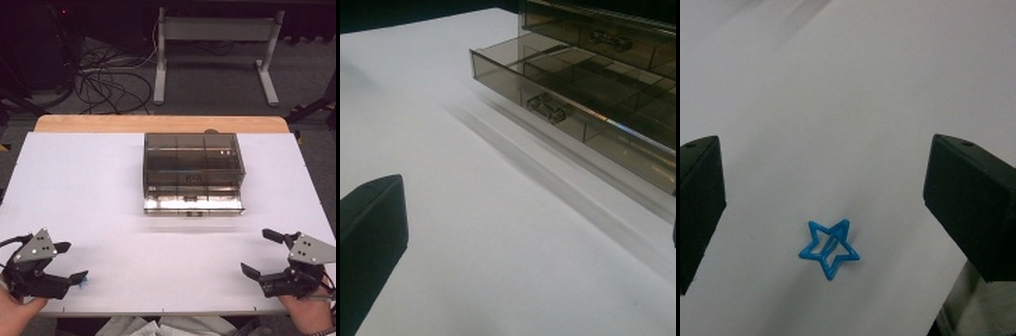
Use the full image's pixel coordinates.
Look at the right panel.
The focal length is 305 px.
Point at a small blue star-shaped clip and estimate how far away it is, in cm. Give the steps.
Pixel: (829, 248)
Edges: (799, 252), (852, 248)
Span in pixels = √((852 − 799)² + (252 − 248)²) = 53 px
Physical span ≈ 2.8 cm
Distance = focal length × physical span ÷ span in pixels = 305 × 2.8 ÷ 53 = 16.1 cm
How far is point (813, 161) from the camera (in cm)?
18.6
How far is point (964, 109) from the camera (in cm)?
20.3
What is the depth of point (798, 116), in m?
0.200
